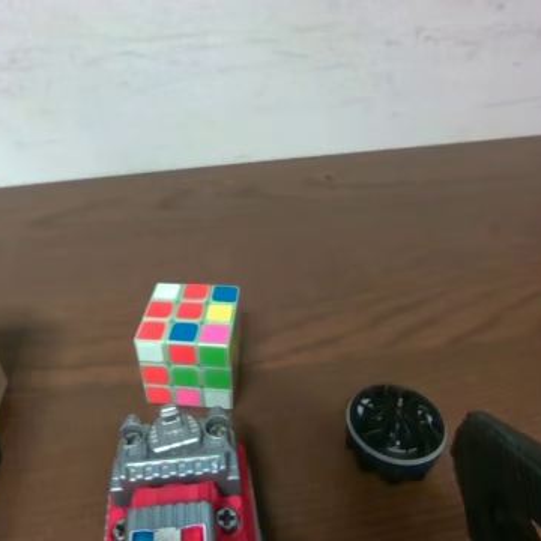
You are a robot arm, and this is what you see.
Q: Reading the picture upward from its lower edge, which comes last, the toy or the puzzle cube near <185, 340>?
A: the puzzle cube
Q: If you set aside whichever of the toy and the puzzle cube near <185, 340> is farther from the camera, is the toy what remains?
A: yes
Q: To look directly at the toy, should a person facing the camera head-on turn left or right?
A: right
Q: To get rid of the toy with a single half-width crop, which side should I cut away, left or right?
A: left
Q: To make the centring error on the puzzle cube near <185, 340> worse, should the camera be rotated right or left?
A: right
